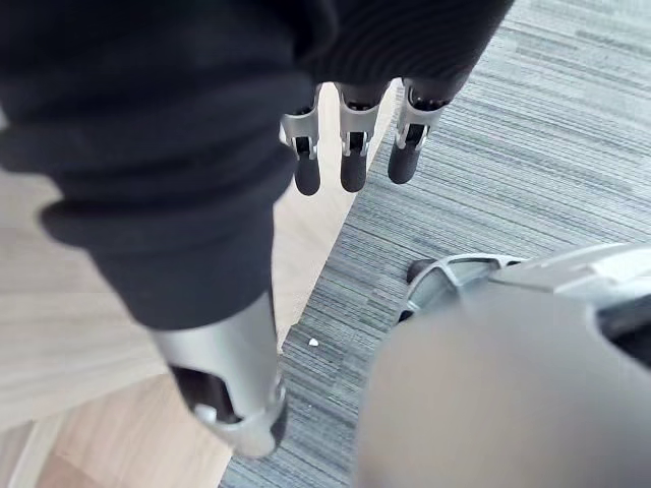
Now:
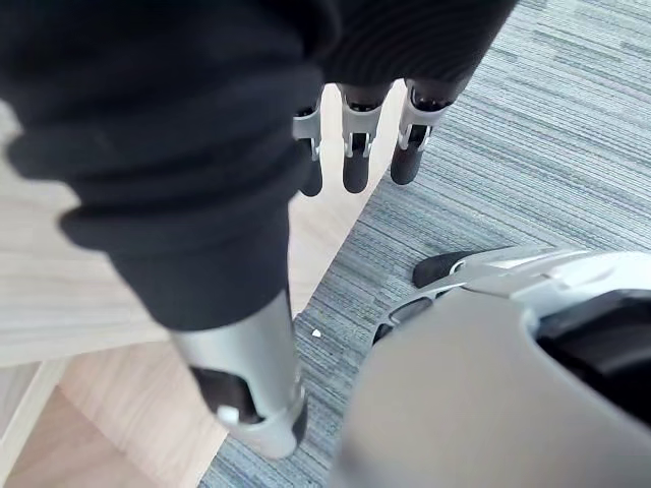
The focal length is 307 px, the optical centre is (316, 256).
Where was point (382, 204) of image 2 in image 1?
[367, 205]
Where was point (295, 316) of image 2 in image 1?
[289, 326]
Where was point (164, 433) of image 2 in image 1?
[161, 469]
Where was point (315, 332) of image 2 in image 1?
[312, 342]
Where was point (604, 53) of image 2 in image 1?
[562, 43]
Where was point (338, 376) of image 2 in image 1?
[340, 383]
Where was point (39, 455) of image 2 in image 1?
out of view
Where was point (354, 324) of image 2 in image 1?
[351, 328]
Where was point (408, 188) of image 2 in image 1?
[390, 186]
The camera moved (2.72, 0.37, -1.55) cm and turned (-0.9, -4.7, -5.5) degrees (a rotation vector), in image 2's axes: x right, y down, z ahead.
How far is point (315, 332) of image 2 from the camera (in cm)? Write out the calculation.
Match in image 1: (312, 342)
Lens distortion: small
Without the rotation = (312, 342) rotated by (0.9, 4.7, 5.5) degrees = (329, 337)
Parallax in x = 329 - 315 = 14 px
Pixels from centre = 329 - 316 = 13 px
Depth = (focal length * move right - pixels from centre * move ahead) / parallax = (307 * 2.72 - 13 * (-1.55)) / 14 = (835.04 - (-20.15)) / 14 = 855.19 / 14 = 61.1 cm
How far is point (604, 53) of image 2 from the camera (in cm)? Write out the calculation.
Match in image 1: (562, 43)
Lens distortion: too large to triangulate
Depth ~ 55.6 cm
